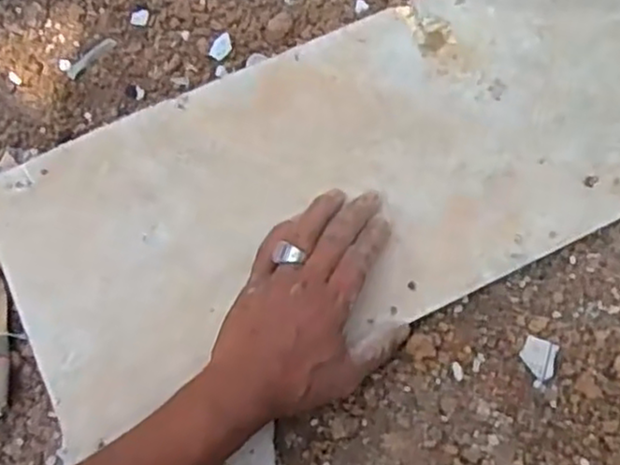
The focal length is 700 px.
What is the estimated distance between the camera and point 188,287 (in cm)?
52.2

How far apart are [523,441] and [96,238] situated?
0.355m

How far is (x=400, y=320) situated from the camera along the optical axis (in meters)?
0.520

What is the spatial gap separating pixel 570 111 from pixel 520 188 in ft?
0.259

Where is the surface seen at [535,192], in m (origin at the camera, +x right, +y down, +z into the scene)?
(0.178, -0.032, 0.540)

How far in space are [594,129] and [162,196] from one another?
1.137 feet

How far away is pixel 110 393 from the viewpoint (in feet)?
1.656

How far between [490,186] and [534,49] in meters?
0.125

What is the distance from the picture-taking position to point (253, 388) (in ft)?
1.473

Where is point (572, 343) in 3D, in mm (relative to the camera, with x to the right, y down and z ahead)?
(205, 86, 540)

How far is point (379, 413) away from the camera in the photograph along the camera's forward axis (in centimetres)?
53.2

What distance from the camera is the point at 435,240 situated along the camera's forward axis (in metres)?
0.528

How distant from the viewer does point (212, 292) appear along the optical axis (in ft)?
1.709

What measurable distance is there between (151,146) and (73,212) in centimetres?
7.6

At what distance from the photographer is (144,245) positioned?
20.73 inches

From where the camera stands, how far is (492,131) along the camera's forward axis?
54.5cm

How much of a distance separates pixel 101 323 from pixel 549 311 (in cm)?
34.2

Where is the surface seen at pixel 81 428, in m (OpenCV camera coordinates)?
(-0.157, 0.134, 0.501)
